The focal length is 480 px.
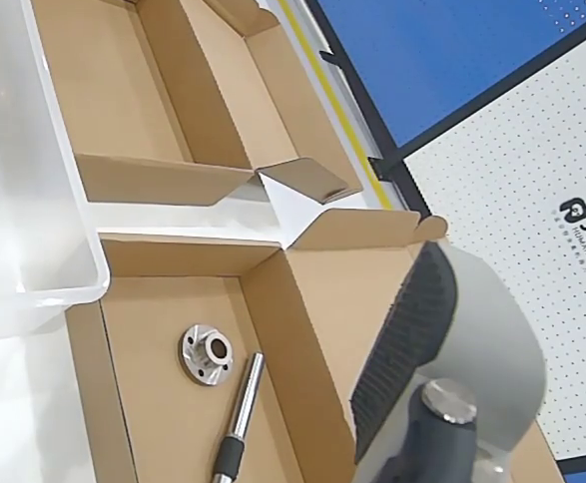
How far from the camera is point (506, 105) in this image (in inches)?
86.06

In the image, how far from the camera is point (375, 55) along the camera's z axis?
2.454 meters

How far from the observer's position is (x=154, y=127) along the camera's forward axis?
0.523 meters

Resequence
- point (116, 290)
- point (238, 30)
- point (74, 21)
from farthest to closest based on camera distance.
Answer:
1. point (238, 30)
2. point (74, 21)
3. point (116, 290)

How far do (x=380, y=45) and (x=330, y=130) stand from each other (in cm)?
196.8

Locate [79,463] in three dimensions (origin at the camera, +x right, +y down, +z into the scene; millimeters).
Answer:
(-142, 150, 305)

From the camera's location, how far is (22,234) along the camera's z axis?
1.078 feet

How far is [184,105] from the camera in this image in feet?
1.807

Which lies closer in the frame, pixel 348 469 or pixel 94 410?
pixel 94 410

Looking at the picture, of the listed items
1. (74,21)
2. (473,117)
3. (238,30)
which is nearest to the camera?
(74,21)

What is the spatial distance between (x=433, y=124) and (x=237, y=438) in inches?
85.86

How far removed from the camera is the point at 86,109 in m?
0.458

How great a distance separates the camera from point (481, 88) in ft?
7.308

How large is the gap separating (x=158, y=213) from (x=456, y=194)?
198.7cm

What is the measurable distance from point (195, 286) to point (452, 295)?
383mm

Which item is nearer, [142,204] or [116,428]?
[116,428]

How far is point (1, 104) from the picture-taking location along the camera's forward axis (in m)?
0.345

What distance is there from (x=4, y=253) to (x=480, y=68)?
2.269m

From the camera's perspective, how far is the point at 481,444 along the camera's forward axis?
8.6 centimetres

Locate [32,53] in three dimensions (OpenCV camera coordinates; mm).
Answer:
(-187, -135, 312)

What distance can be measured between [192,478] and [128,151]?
31.3cm

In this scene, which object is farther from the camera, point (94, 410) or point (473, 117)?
point (473, 117)

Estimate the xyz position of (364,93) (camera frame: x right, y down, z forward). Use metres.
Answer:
(0.344, -0.731, 2.502)
